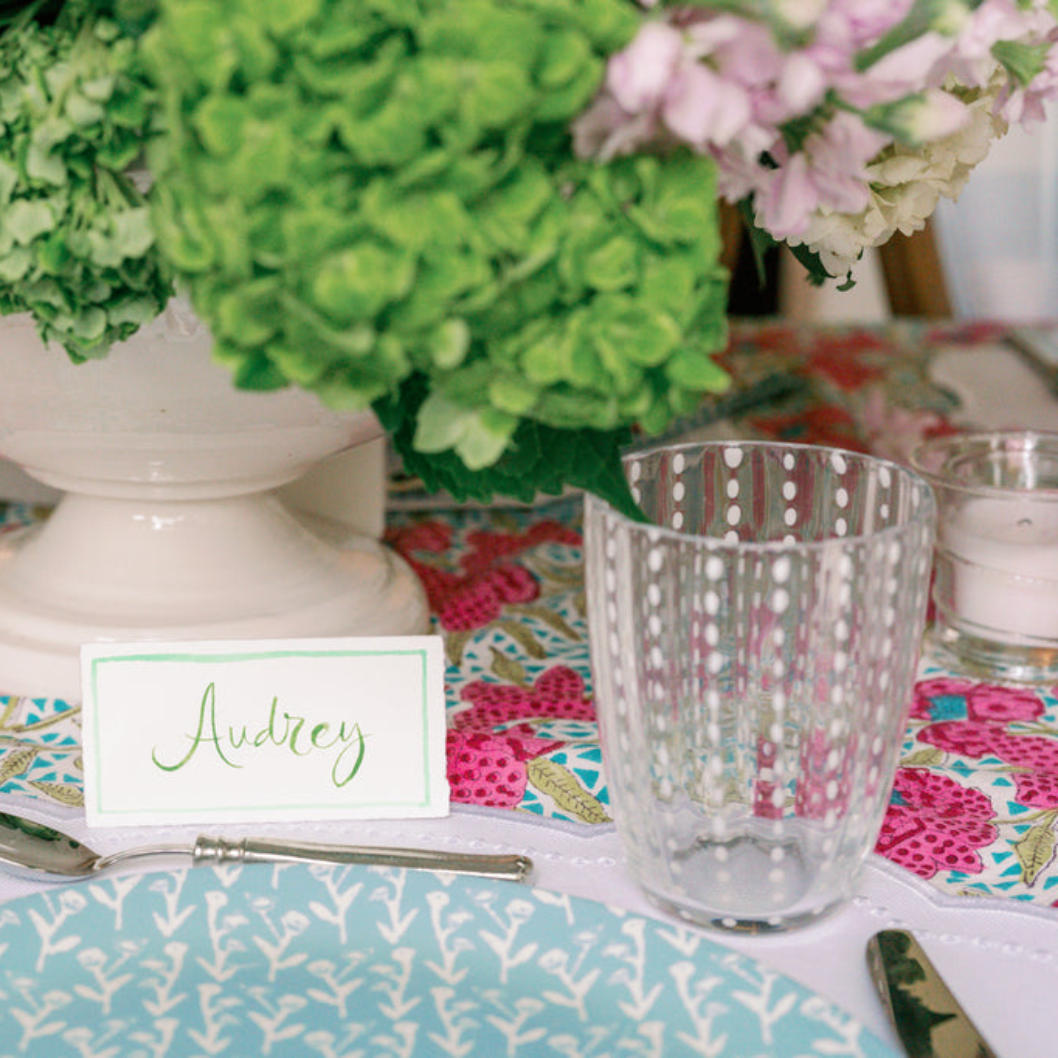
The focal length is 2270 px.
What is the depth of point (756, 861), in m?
0.522
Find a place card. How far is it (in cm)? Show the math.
Pixel: (266, 731)
Opposite edges: (84, 734), (444, 725)
Span in pixels = sqrt((444 - 84)^2 + (734 - 725)^2) = 360 px
Real span: about 9.2 cm
Depth = focal length * real span / span in pixels = 2270 * 9.2 / 360 = 58.0 cm
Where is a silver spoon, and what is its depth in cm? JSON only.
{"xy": [84, 863], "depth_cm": 55.1}
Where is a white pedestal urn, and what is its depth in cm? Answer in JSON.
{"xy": [109, 461], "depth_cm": 62.4}
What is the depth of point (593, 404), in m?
0.461
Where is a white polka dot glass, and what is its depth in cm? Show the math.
Pixel: (756, 670)
Opposite edges: (732, 928), (771, 447)
Span in pixels = sqrt((771 - 732)^2 + (928 - 447)^2) = 483 px
Real span: about 10.9 cm
Depth = focal length * real span / span in pixels = 2270 * 10.9 / 483 = 51.2 cm
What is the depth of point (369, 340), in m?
0.443
